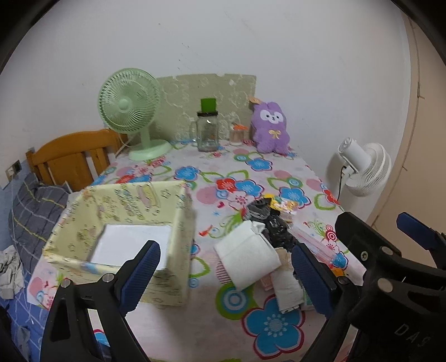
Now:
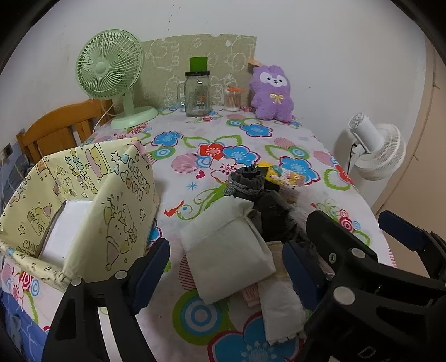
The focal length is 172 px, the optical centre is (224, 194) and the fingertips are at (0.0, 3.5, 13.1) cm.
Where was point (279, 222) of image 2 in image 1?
[280, 236]
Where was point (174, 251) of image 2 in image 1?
[211, 260]
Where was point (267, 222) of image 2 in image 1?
[272, 236]
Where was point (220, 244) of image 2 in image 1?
[244, 251]
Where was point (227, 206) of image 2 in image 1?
[247, 227]
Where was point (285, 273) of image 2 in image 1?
[288, 266]
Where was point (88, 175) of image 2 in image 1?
[136, 205]
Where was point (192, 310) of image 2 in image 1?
[228, 297]
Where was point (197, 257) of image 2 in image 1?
[230, 261]
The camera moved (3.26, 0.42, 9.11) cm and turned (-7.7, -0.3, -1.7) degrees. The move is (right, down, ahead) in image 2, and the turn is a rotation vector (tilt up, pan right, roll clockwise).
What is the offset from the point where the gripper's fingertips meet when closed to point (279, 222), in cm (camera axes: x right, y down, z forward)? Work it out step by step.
Match in image 1: (280, 236)
Lens distortion: small
Without the rotation = (280, 236) rotated by (7.7, 0.3, 1.7) degrees = (279, 214)
Parallax in y = 214 - 222 = -8 px, too small to triangulate
Depth by eye ≈ 15.5 cm
Right of the camera ≈ 5.1 cm
Down from the camera ≈ 2.6 cm
From the fingertips = (right, down, depth) - fingertips = (5.1, 2.6, 15.5) - (0.0, 3.5, 13.1) = (5.1, -0.9, 2.4) cm
Between the fingers? no
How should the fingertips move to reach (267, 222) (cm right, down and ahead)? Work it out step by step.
Match in image 1: (272, 236)
Lens distortion: small
Without the rotation = (272, 236) rotated by (7.7, 0.3, 1.7) degrees = (271, 214)
Parallax in y = 214 - 222 = -8 px, too small to triangulate
Depth by eye ≈ 15.7 cm
Right of the camera = (x - centre x) × depth / focal length = (267 - 224) × 15.7 / 172 = 3.9 cm
Down from the camera = (y - centre y) × depth / focal length = (222 - 194) × 15.7 / 172 = 2.6 cm
From the fingertips = (right, down, depth) - fingertips = (3.9, 2.6, 15.7) - (0.0, 3.5, 13.1) = (3.9, -0.9, 2.6) cm
Between the fingers? no
